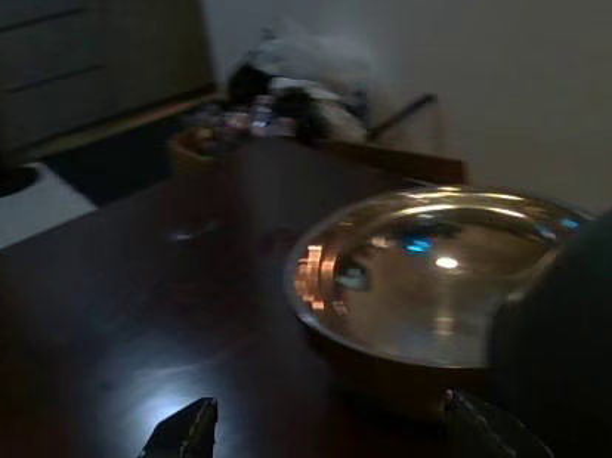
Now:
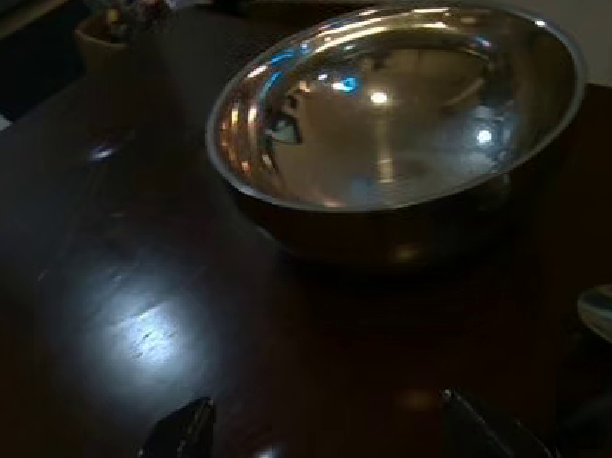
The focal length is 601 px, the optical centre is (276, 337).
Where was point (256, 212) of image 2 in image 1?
[317, 344]
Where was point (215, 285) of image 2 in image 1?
[270, 403]
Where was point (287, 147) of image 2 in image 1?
[356, 293]
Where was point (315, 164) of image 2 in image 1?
[380, 312]
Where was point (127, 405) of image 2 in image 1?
out of view
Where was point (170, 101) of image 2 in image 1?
[254, 227]
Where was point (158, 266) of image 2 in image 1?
[221, 375]
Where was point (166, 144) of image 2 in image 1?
[244, 264]
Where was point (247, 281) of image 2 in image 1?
[300, 404]
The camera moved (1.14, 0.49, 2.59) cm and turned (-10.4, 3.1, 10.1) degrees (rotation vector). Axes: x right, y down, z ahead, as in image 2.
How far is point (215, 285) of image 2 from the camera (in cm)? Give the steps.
In image 1: (270, 403)
Lens distortion: small
Corrected for the turn = (270, 403) rotated by (10.4, -3.1, -10.1) degrees = (240, 297)
Disparity in x = 240 - 215 = 25 px
Pixels from centre = 240 - 276 = -36 px
Depth = (focal length * move right - pixels from centre * move ahead) / disparity = (601 * 1.14 - (-36) * 2.59) / 25 = (685.14 - (-93.24)) / 25 = 778.38 / 25 = 31.1 cm
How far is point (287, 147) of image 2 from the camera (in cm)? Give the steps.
In image 1: (356, 293)
Lens distortion: small
Corrected for the turn = (356, 293) rotated by (10.4, -3.1, -10.1) degrees = (306, 171)
Disparity in y = 171 - 147 = 24 px
Pixels from centre = 171 - 337 = -166 px
Depth = (focal length * move down - pixels from centre * move ahead) / disparity = (601 * 0.49 - (-166) * 2.59) / 24 = (294.49 - (-429.94)) / 24 = 724.43 / 24 = 30.2 cm
